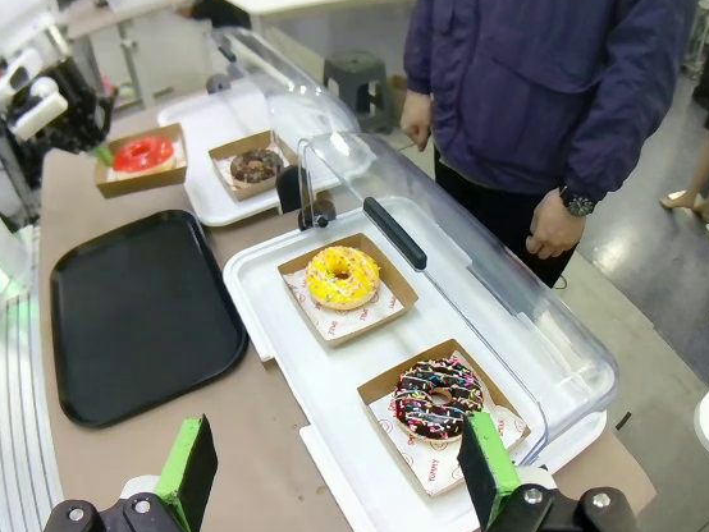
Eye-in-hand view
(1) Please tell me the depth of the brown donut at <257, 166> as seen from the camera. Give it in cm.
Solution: 76.7 cm.
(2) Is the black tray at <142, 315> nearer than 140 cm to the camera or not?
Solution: Yes.
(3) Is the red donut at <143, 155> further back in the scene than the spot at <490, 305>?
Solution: Yes.
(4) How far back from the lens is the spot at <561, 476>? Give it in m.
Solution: 0.425 m.
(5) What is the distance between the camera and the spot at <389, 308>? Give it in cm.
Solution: 57.7 cm.
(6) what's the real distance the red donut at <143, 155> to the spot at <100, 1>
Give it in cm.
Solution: 233.0 cm.
